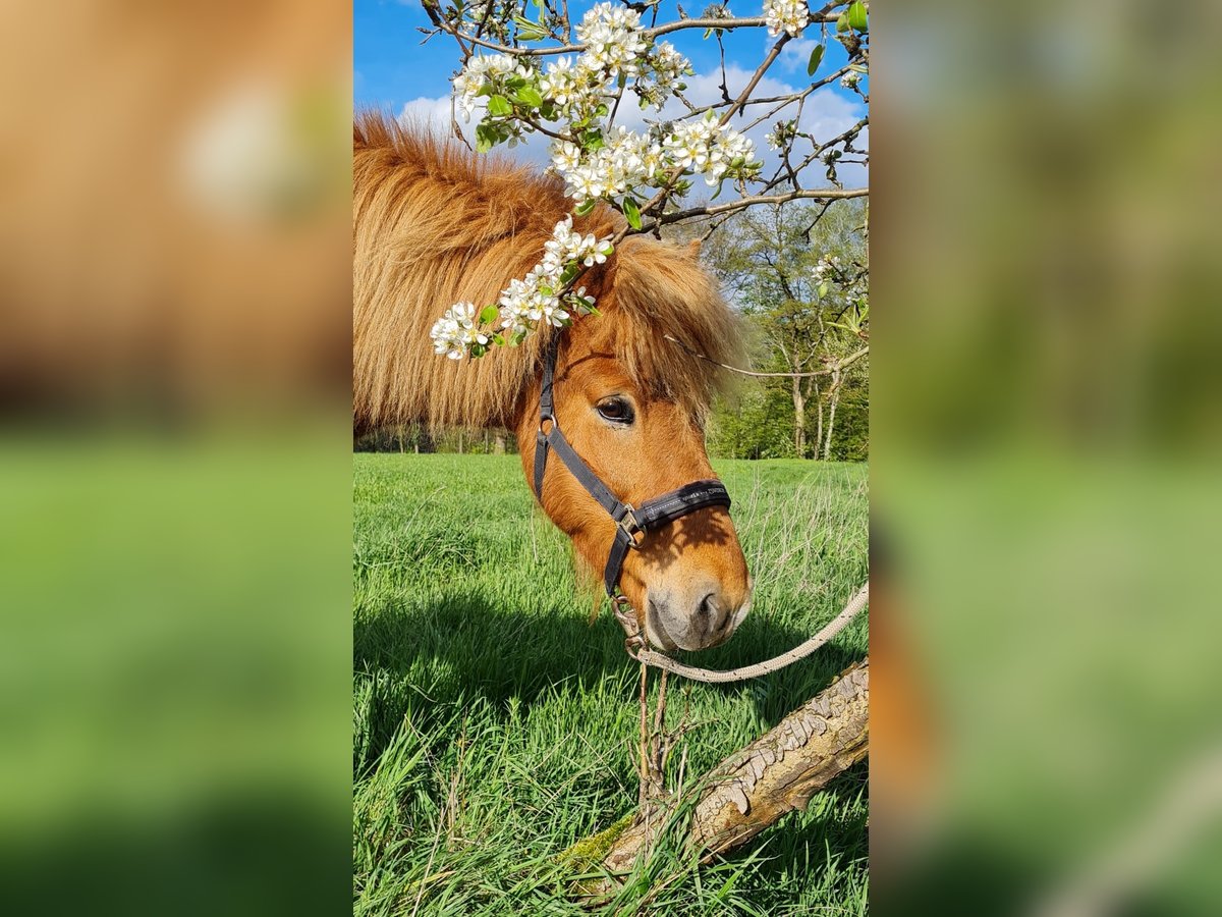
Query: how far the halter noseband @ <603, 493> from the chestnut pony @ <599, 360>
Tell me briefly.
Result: Just about 0.9 ft.
